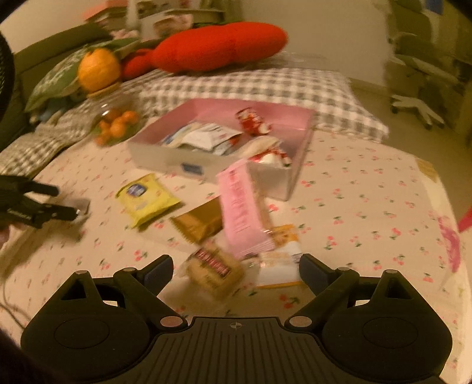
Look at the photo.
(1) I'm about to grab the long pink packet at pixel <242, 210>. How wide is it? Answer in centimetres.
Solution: 4.0 cm wide.
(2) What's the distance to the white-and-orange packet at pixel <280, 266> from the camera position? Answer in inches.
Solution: I'd estimate 7.0 in.
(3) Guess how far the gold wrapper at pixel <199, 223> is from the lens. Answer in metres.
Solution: About 0.213 m.
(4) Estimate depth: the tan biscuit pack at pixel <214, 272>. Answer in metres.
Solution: The depth is 0.171 m.
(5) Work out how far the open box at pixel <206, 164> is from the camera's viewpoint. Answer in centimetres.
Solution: Around 26.1 cm.
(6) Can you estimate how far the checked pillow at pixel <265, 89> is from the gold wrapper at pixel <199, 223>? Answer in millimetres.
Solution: About 325 mm, straight-line.
